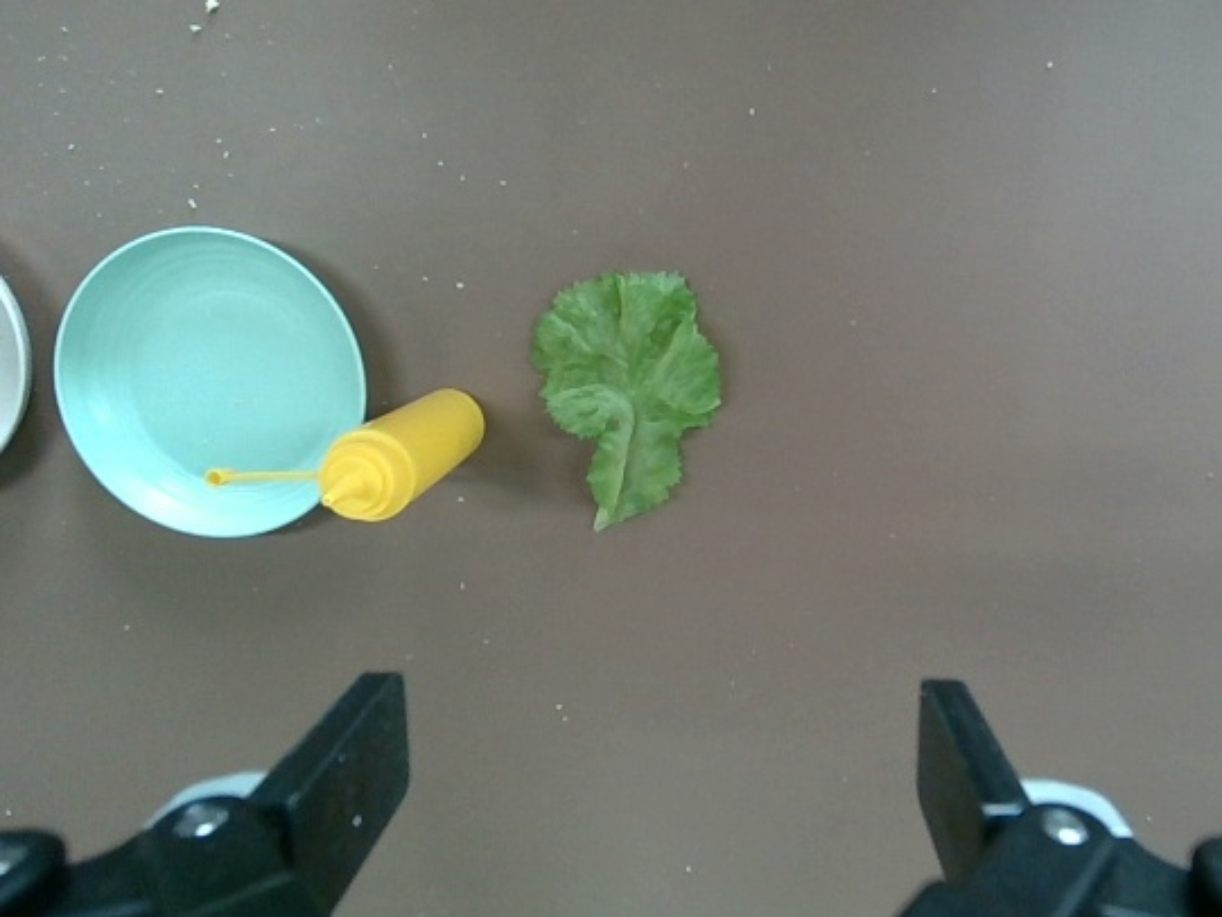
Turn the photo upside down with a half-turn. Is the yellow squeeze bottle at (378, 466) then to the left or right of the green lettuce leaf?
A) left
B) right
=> B) right
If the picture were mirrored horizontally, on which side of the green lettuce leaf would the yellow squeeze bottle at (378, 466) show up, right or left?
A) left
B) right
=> B) right
